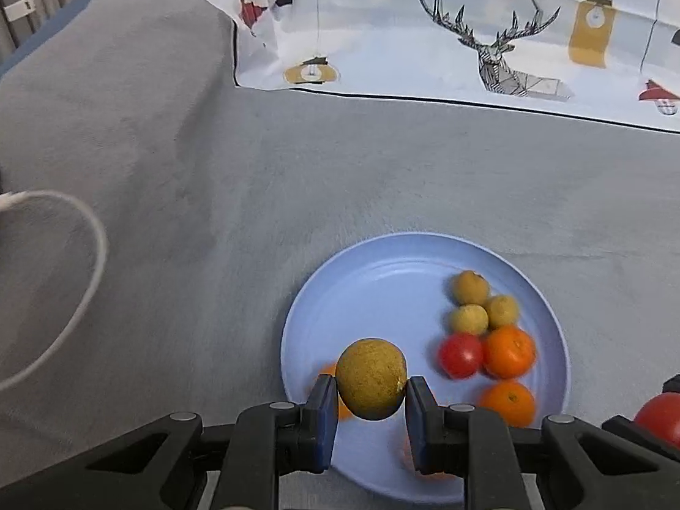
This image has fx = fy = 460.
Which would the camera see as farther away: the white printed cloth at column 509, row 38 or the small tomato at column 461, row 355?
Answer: The white printed cloth is further.
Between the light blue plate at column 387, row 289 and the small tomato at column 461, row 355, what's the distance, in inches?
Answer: I get 3.0 inches.
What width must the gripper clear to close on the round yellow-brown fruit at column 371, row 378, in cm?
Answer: Looks like 2.2 centimeters.
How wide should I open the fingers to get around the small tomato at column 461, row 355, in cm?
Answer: 3.1 centimeters
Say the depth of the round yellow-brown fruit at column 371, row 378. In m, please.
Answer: 0.134 meters from the camera.
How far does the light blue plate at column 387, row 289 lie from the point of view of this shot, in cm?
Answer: Roughly 33.0 centimeters.
